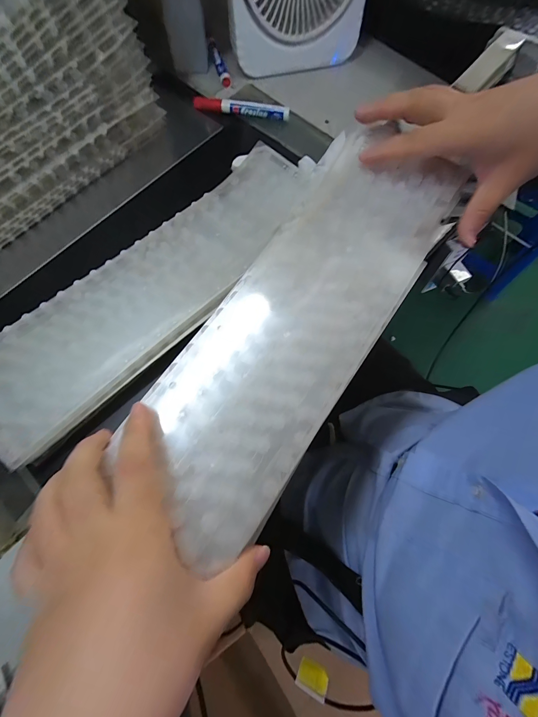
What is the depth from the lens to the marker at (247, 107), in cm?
43.6
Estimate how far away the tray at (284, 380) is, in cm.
23.6
